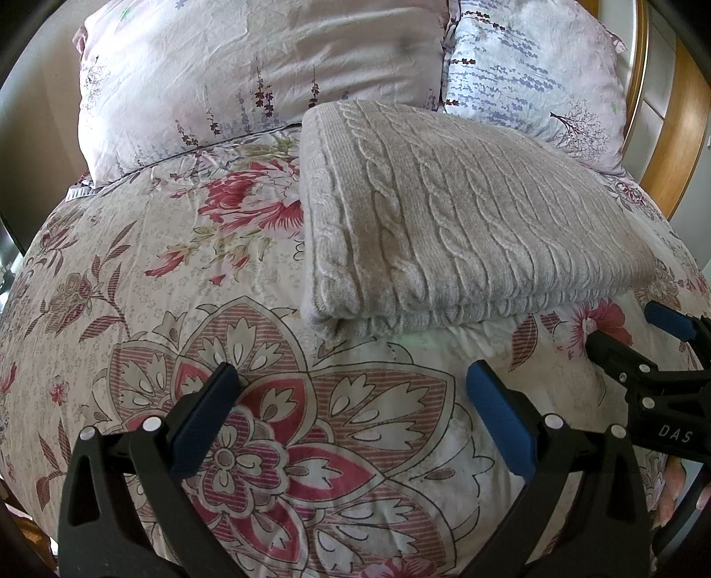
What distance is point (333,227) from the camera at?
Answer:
~10.0 cm
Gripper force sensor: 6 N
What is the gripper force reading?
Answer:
6 N
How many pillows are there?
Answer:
There are two pillows.
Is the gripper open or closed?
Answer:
The gripper is open.
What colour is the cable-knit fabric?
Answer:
The cable-knit fabric is beige-grey.
